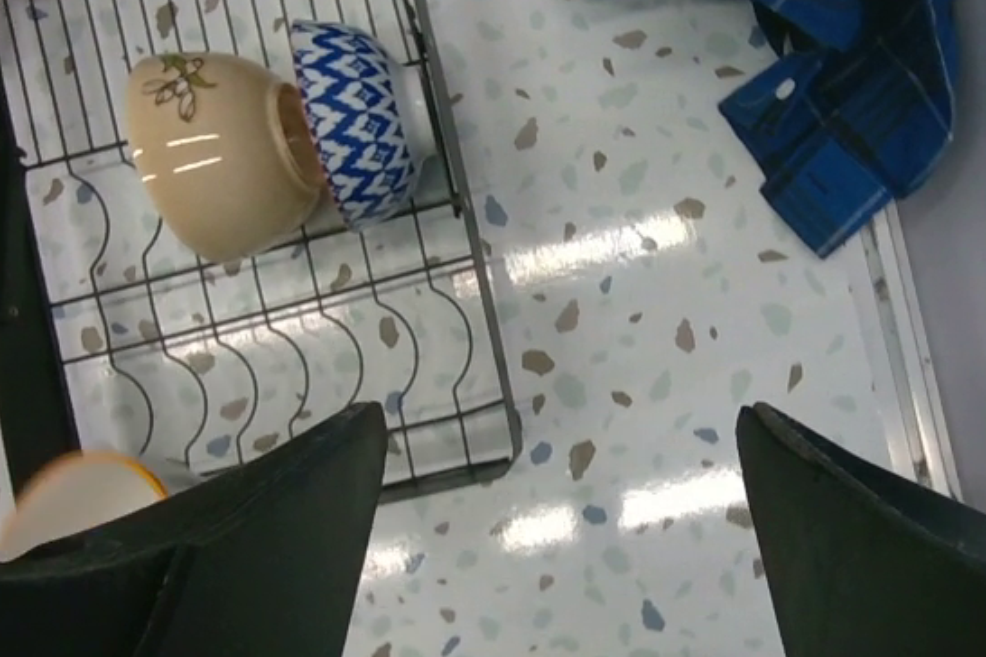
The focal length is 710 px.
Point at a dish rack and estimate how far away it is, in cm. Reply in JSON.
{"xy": [147, 351], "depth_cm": 46.7}
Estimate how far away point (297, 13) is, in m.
0.461
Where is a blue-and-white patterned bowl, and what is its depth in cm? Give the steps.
Pixel: (363, 101)
Endpoints: (343, 25), (396, 209)
Size in the image = √((396 − 343)² + (209 − 25)²) = 191 px
Real size ≈ 9.5 cm
Depth = focal length × real size / size in the image = 710 × 9.5 / 191 = 35.3 cm
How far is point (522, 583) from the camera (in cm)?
45.2
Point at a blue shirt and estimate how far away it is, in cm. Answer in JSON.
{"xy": [846, 121], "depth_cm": 40.3}
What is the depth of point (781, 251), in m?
0.443
